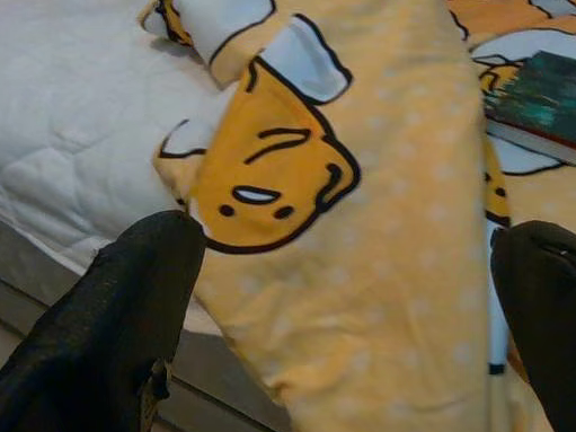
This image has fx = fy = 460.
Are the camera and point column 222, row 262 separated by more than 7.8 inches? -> Yes
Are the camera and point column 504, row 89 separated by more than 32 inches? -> No
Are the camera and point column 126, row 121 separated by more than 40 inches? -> No
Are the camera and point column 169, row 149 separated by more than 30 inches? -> No
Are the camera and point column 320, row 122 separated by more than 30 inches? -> No
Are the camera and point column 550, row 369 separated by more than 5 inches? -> No
